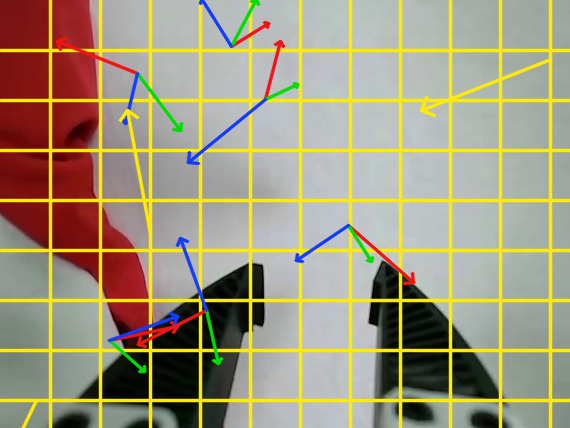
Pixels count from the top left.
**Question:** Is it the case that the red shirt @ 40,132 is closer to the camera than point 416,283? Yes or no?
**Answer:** yes

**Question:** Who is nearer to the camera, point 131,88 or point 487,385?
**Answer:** point 487,385

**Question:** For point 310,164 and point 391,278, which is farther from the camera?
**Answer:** point 310,164

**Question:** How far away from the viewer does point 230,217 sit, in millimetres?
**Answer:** 169mm

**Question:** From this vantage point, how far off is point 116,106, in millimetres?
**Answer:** 161mm

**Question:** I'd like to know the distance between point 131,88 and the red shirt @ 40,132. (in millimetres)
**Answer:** 41mm

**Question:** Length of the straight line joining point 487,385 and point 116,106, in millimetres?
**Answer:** 149mm

